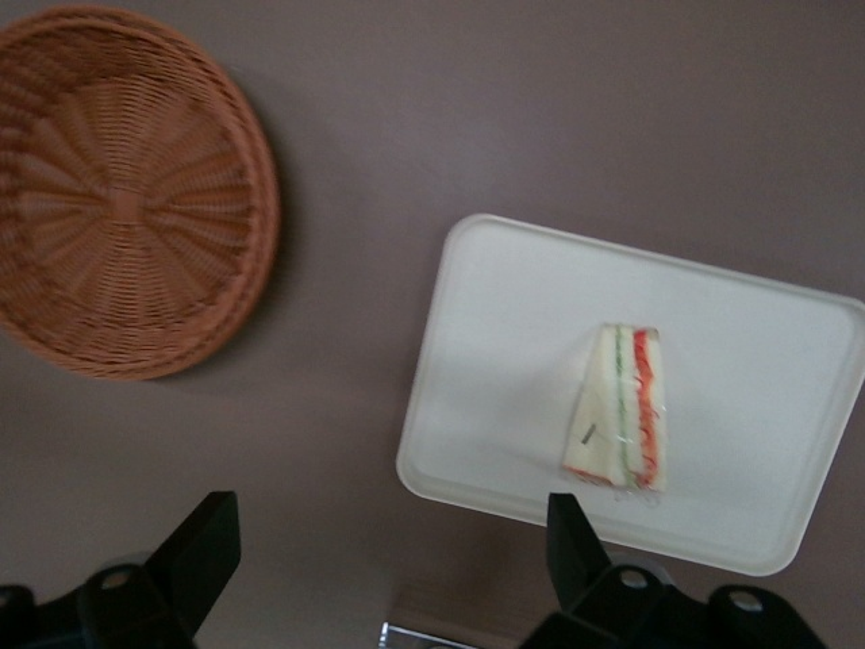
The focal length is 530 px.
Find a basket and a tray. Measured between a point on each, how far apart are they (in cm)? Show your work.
Basket: pixel (139, 202), depth ≈ 45.4 cm
Tray: pixel (764, 354), depth ≈ 45.9 cm
Gap in the image plane ≈ 56.3 cm
Depth gap = 45.9 − 45.4 = 0.5 cm
Total distance = √(gap in the image plane² + depth gap²) = √(56.3² + 0.5²) = 56.3 cm
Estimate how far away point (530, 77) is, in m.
0.437
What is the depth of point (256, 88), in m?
0.451
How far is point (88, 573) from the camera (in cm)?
53.7
